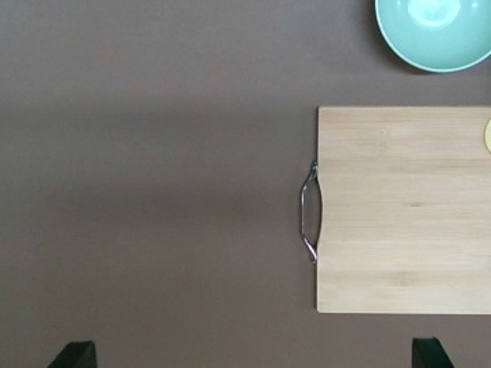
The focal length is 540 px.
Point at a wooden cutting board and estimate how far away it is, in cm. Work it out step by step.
Location: (428, 230)
Edge pixels: (469, 313), (471, 108)
Apparent size = √((471 - 469)² + (313 - 108)²) = 205 px
Physical size ≈ 23.5 cm
Distance from the camera = focal length × physical size / apparent size = 540 × 23.5 / 205 = 61.9 cm
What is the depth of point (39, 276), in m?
0.622
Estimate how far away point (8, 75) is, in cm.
57.6
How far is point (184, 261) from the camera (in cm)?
61.2
